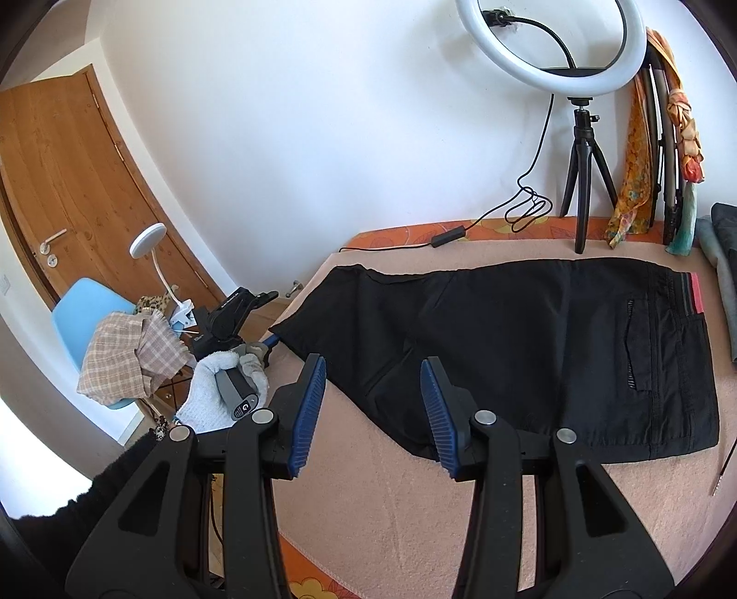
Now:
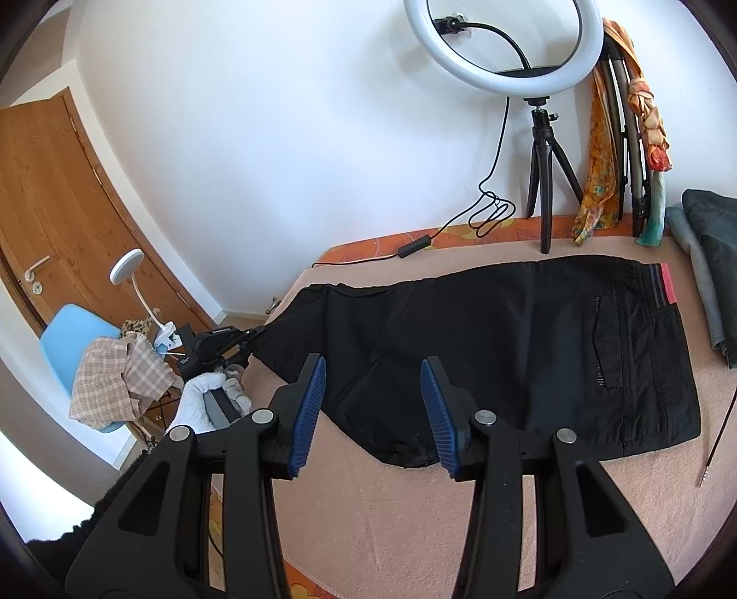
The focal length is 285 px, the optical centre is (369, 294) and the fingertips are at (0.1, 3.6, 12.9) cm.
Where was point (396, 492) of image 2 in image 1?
[425, 486]
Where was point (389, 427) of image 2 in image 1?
[422, 418]
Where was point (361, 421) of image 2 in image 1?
[392, 411]
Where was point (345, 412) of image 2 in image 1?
[375, 400]
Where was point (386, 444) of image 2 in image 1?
[418, 436]
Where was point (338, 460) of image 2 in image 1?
[365, 451]
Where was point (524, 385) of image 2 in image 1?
[560, 383]
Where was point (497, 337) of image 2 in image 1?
[534, 334]
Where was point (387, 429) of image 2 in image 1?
[419, 421]
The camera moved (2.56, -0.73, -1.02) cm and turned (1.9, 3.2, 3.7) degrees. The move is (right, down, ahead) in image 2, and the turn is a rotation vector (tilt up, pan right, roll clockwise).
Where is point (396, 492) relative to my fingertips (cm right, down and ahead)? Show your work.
Match in image 1: (425, 486)
Lens distortion: too large to triangulate
Depth ≈ 21.9 cm
Right of the camera ≈ 2.6 cm
Down from the camera ≈ 18.6 cm
From the fingertips = (right, down, depth) - fingertips = (2.6, 18.6, 21.9) - (0.1, 3.6, 12.9) = (2.5, 15.0, 9.0) cm
Between the fingers? no
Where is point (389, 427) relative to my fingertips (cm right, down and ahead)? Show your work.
Match in image 1: (422, 418)
Lens distortion: too large to triangulate
Depth ≈ 26.7 cm
Right of the camera ≈ 2.1 cm
Down from the camera ≈ 13.6 cm
From the fingertips = (right, down, depth) - fingertips = (2.1, 13.6, 26.7) - (0.1, 3.6, 12.9) = (2.0, 10.0, 13.8) cm
Between the fingers? no
